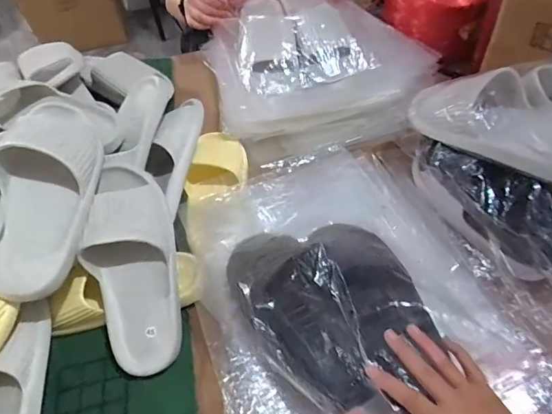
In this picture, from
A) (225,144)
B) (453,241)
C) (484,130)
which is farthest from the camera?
(225,144)

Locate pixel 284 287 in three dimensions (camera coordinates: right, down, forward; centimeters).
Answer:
(0.9, 9.0, 47.4)

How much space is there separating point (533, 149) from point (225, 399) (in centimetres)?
43.3

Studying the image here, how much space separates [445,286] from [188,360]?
13.28 inches

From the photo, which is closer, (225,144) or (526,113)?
(526,113)

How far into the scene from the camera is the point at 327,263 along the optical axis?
467 millimetres

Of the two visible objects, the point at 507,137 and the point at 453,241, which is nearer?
the point at 507,137

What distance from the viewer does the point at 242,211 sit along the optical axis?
2.109 ft

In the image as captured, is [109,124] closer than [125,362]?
No

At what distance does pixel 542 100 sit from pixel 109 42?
1894 mm

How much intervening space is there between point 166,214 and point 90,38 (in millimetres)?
1690

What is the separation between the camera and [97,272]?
545 mm

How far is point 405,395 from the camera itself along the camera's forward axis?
0.376 metres

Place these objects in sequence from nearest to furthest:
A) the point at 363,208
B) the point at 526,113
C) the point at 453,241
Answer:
the point at 526,113
the point at 453,241
the point at 363,208

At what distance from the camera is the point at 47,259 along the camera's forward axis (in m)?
0.493

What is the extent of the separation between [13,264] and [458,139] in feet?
1.838

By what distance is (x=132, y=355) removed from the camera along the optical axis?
1.704 ft

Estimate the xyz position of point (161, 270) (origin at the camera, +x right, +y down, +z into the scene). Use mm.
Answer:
(-147, 82, 553)

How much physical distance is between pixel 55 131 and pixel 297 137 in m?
0.381

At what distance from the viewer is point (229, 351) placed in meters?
0.512

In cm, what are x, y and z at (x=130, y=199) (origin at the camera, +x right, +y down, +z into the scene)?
(-18.5, -0.9, 54.9)

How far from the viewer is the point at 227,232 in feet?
2.038

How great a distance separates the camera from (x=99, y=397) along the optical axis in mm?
515
